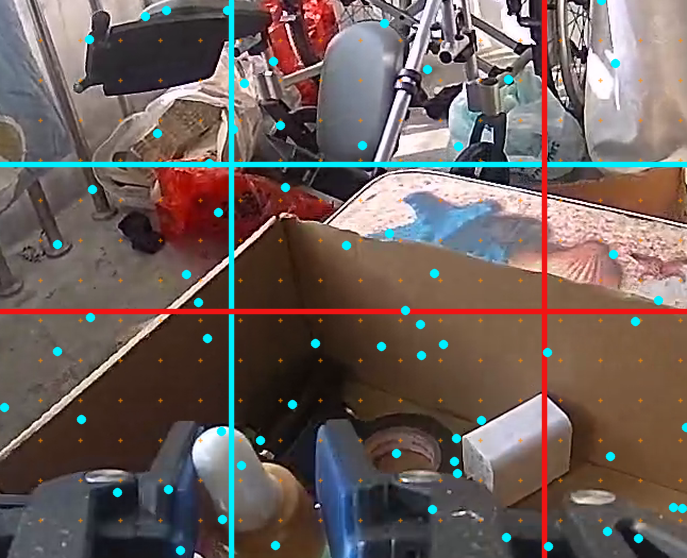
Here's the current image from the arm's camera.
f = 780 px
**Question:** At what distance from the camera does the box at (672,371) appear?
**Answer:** 0.355 m

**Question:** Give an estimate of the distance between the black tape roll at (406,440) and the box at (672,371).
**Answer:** 0.155 m

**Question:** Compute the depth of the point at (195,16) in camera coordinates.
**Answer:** 1.154 m

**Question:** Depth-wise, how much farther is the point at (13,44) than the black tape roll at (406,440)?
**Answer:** 0.999 m

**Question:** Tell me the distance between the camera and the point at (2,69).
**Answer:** 1.434 m

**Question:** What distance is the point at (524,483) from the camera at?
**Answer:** 0.400 m

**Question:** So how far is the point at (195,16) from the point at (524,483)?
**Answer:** 0.960 m

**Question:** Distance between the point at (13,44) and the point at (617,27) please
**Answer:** 1.139 m

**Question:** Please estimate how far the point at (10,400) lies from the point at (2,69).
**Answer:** 0.648 m

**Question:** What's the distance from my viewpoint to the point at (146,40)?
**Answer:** 1.136 m

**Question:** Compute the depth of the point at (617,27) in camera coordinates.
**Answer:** 1.277 m

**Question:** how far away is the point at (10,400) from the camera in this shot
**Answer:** 1.306 m

